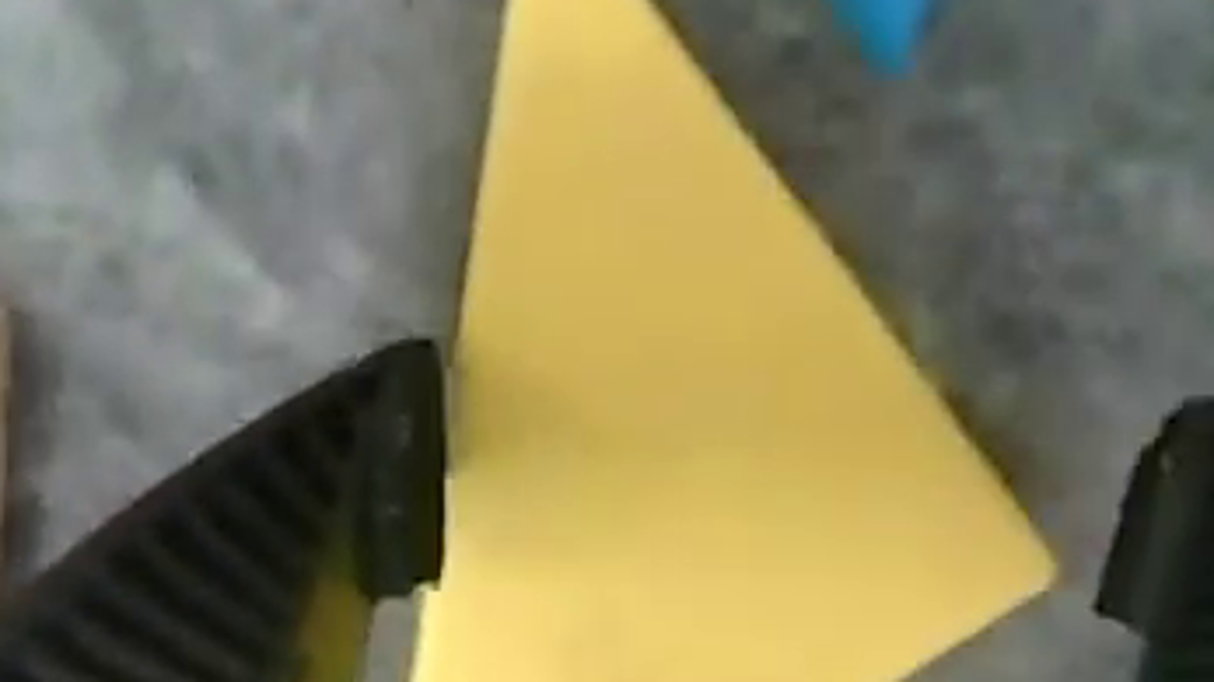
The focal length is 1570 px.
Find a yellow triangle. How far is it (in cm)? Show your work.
Location: (722, 519)
Edge pixels: (456, 423), (1011, 500)
Size in the image = sqrt((1011 - 456)**2 + (500 - 423)**2) = 560 px
Real size ~ 4.4 cm
Depth = focal length * real size / size in the image = 1570 * 4.4 / 560 = 12.3 cm
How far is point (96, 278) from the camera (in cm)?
13.1
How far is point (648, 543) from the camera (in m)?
0.127
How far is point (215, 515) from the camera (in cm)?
10.4
